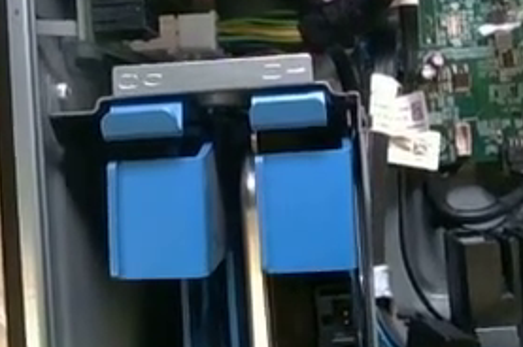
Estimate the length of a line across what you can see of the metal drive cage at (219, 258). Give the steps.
Actual size ≈ 5.7 cm
Endpoints: (111, 266), (367, 248)
Size in the image = √((367 - 111)² + (266 - 248)²) = 257 px
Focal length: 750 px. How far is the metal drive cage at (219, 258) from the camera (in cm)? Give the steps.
Depth = focal length × actual size / size in the image = 750 × 5.7 / 257 = 16.6 cm
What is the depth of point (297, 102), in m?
0.160
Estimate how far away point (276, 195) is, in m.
0.164
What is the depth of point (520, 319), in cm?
22.4
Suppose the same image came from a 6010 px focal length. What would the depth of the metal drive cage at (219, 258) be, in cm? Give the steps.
Depth = focal length × actual size / size in the image = 6010 × 5.7 / 257 = 133.3 cm
